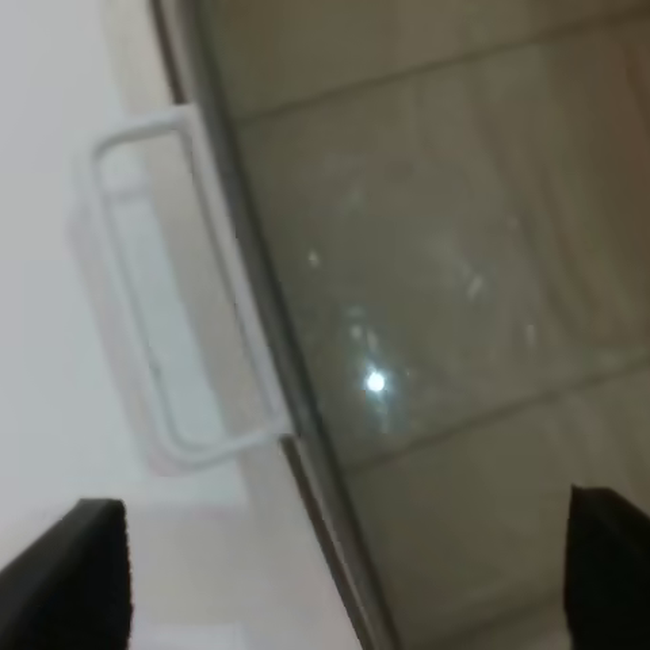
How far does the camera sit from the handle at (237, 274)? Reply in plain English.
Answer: The scene depth at the handle at (237, 274) is 27.6 centimeters.
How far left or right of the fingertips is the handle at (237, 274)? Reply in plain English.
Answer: The left-right offset of the handle at (237, 274) with respect to the end effector is 3.2 centimeters left.
